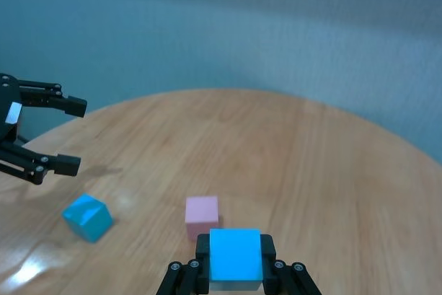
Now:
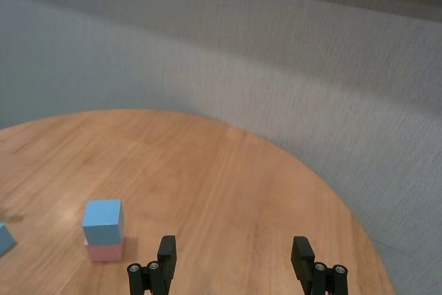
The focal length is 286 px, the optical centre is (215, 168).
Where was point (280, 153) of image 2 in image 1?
[368, 126]
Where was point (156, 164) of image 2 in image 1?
[236, 141]
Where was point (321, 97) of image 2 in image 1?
[423, 56]
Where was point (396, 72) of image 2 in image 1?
out of view
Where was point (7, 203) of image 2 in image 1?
[99, 184]
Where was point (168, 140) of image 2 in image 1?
[243, 117]
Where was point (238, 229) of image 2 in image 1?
[337, 205]
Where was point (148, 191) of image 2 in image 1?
[233, 169]
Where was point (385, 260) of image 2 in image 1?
out of view
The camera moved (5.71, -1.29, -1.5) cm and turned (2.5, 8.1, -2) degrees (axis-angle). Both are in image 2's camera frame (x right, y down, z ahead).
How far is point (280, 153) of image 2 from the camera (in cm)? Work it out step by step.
Match in image 1: (368, 126)
Lens distortion: small
With the camera's turn undone = (368, 126) rotated by (-2.5, -8.1, 2) degrees = (320, 145)
Parallax in x = 320 - 280 = 40 px
Pixels from centre = 320 - 215 = 105 px
Depth = (focal length * move right - pixels from centre * move ahead) / parallax = (286 * 5.71 - 105 * (-1.5)) / 40 = (1633.06 - (-157.5)) / 40 = 1790.56 / 40 = 44.8 cm
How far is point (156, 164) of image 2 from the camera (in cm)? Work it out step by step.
Match in image 1: (236, 141)
Lens distortion: small
With the camera's turn undone = (236, 141) rotated by (-2.5, -8.1, 2) degrees = (196, 154)
Parallax in x = 196 - 156 = 40 px
Pixels from centre = 196 - 215 = -19 px
Depth = (focal length * move right - pixels from centre * move ahead) / parallax = (286 * 5.71 - (-19) * (-1.5)) / 40 = (1633.06 - 28.5) / 40 = 1604.56 / 40 = 40.1 cm
